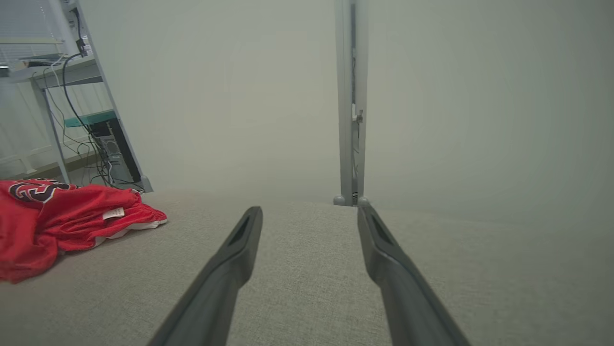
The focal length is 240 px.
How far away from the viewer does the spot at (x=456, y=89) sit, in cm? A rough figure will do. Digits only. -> 53
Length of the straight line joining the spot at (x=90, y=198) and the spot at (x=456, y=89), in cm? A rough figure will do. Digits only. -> 77
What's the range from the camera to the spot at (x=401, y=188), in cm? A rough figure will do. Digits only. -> 70
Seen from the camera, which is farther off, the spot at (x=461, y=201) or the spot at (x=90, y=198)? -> spot at (x=461, y=201)
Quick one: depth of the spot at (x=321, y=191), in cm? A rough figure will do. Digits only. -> 80
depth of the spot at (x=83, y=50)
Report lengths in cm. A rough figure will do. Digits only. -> 102
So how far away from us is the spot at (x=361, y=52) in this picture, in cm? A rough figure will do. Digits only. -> 58
